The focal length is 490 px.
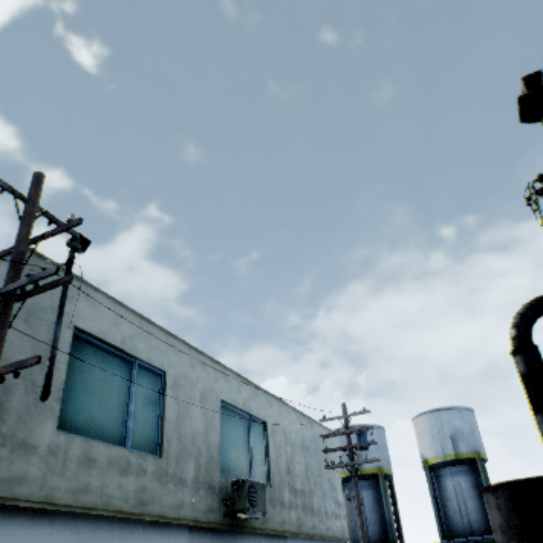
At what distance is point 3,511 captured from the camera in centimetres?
863

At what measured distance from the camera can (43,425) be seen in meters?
9.71

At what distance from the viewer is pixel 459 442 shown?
3074 centimetres

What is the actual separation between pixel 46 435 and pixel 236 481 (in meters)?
6.81

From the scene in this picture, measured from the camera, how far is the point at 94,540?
10.2 metres

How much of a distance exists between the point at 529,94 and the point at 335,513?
2223cm

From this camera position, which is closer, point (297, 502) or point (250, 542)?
point (250, 542)

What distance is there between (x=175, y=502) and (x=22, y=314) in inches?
247

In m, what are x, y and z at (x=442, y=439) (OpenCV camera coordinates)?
(10.91, 10.79, 31.11)

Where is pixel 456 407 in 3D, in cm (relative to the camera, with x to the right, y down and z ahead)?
(1209, 897, 3193)

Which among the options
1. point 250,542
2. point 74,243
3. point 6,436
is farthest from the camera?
point 250,542

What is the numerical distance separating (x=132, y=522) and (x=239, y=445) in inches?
234

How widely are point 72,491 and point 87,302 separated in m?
4.25

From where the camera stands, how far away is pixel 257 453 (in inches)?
700

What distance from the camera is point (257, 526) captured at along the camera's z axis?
1592cm

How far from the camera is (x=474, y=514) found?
95.0 feet

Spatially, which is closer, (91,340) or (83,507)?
(83,507)

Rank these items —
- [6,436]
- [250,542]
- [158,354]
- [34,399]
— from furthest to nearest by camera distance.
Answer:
[250,542] → [158,354] → [34,399] → [6,436]

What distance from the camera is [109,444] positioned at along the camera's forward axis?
448 inches

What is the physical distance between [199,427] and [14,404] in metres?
6.36

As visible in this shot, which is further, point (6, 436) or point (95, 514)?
point (95, 514)

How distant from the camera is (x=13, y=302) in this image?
750 centimetres

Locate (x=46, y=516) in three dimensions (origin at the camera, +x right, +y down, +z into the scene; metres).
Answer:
(-4.32, 4.71, 9.36)
